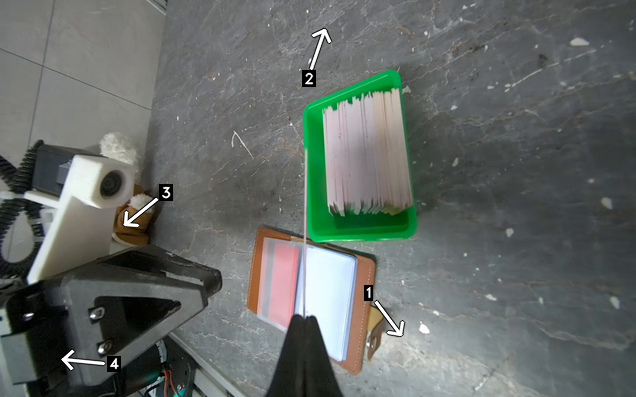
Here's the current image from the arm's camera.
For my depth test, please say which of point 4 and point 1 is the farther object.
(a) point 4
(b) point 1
(b) point 1
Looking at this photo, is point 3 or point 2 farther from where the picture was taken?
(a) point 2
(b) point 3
(b) point 3
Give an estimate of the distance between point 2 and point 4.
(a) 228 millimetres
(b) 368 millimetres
(b) 368 millimetres
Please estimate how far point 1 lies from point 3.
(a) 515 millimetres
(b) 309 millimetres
(a) 515 millimetres
